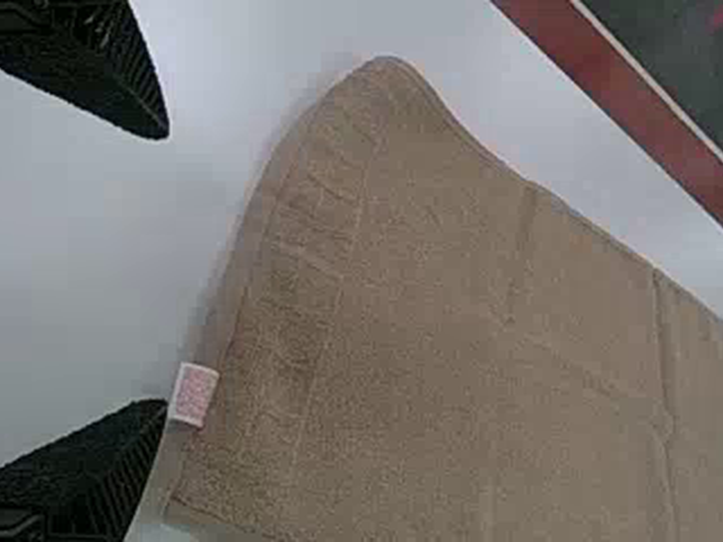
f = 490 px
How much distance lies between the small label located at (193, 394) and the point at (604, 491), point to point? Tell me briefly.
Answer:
Approximately 314 mm.
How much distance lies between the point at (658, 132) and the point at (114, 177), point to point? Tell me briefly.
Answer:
Approximately 3116 mm.
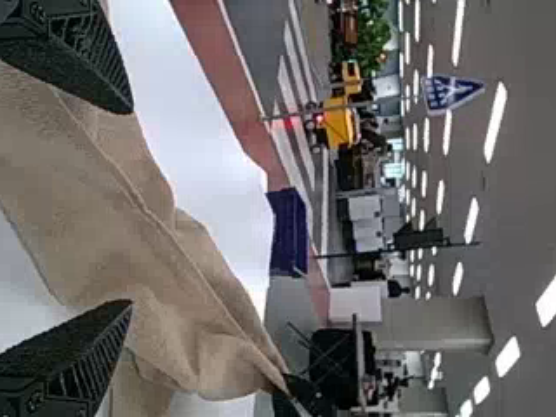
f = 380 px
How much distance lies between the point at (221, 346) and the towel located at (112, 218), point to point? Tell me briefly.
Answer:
Approximately 192 mm.
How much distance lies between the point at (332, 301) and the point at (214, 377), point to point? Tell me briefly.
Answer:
Approximately 6772 mm.
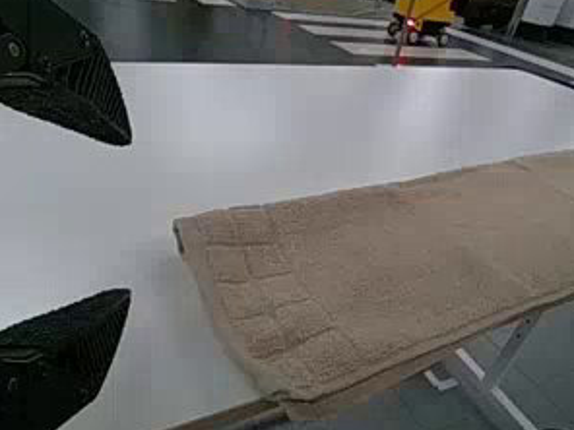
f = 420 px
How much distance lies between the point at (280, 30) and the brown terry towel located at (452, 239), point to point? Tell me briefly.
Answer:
Approximately 5547 mm.
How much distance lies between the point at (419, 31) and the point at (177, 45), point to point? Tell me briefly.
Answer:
Approximately 3599 mm.
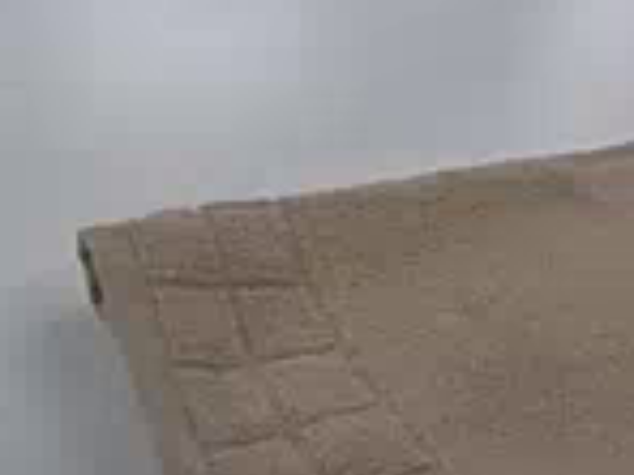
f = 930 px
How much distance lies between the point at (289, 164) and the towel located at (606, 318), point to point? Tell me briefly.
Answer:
Approximately 142 mm.
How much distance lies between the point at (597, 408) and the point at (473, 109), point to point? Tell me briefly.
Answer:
Approximately 207 mm.
